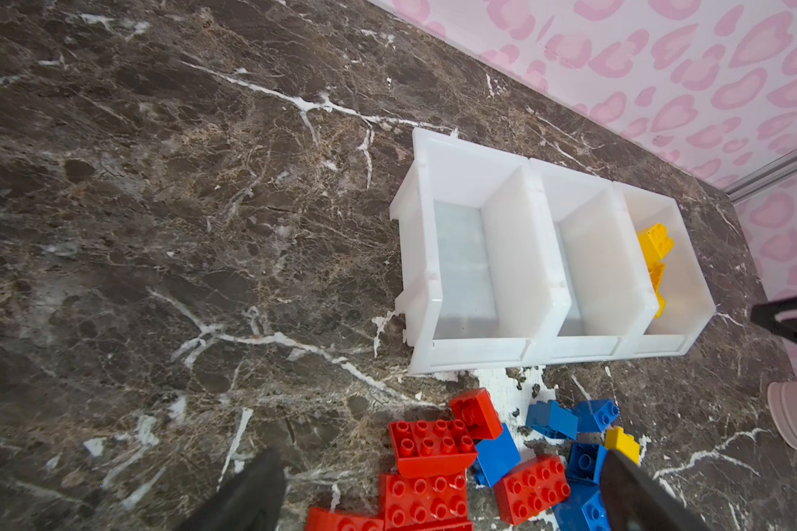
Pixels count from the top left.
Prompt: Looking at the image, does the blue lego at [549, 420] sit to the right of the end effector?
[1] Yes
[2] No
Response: [1] Yes

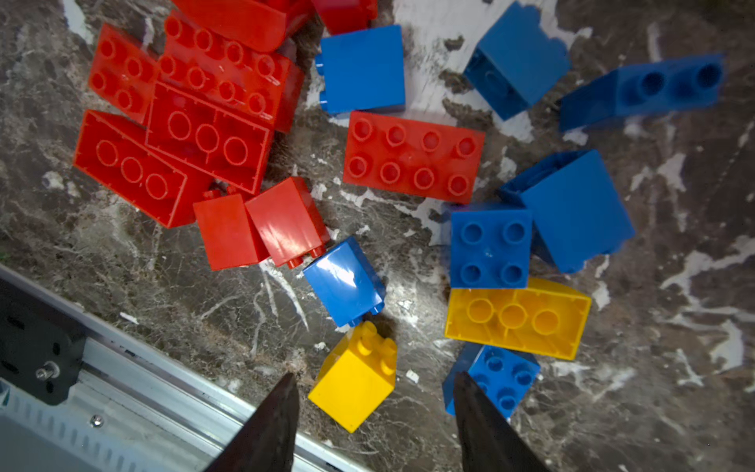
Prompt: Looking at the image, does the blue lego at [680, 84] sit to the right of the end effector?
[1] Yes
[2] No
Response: [1] Yes

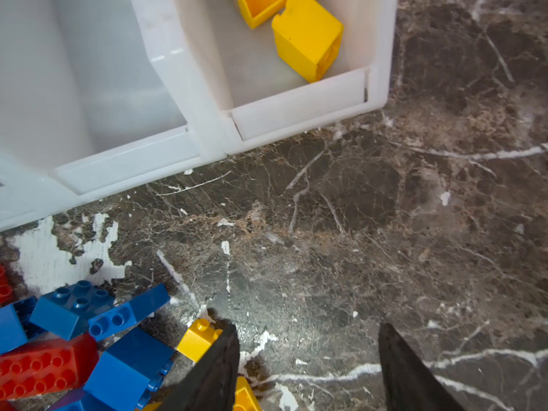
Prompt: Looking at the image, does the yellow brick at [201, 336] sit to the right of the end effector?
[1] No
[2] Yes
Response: [1] No

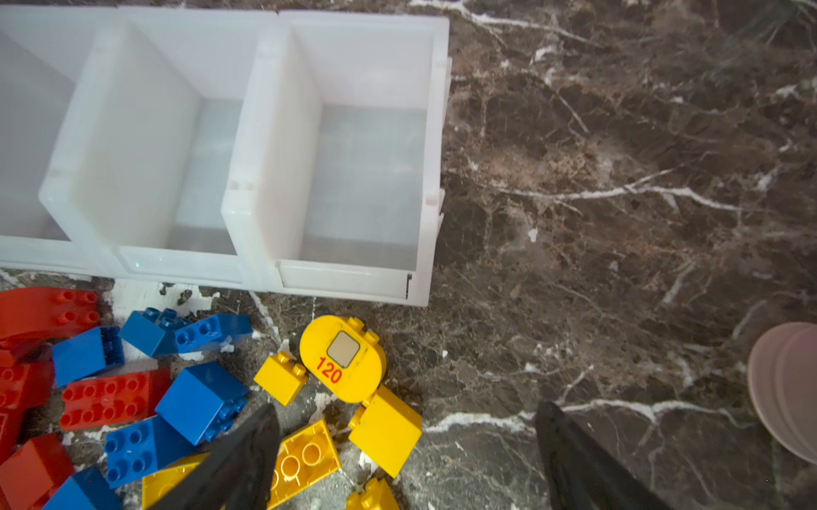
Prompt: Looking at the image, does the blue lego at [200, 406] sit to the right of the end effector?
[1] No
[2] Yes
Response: [1] No

